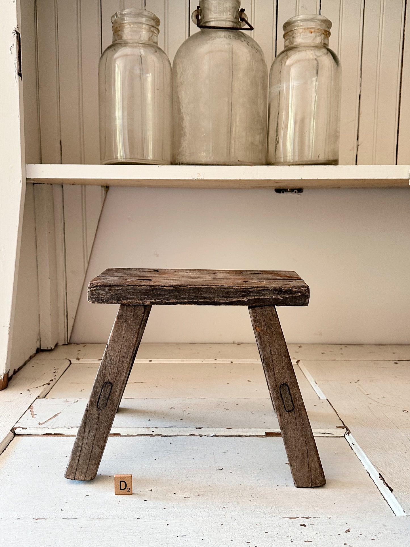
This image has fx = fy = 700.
Prompt: Sanity check: how long is the glass jar at pixel x=135, y=92 really in cm?
Response: 21.4 cm

Prompt: I'm wondering whether the glass jar at pixel x=135, y=92 is less wide than 6 cm. Yes or no?
Response: no

Prompt: What does the reclaimed wood stool at pixel x=201, y=294 measure across in cm?
Response: 25.0 cm

Prompt: Could you tell me how long the stool seat at pixel x=198, y=287 is in the real world in cm?
Response: 23.0 cm

Prompt: Camera-to-rusty metal clasp range in cm?
Response: 95.3 cm

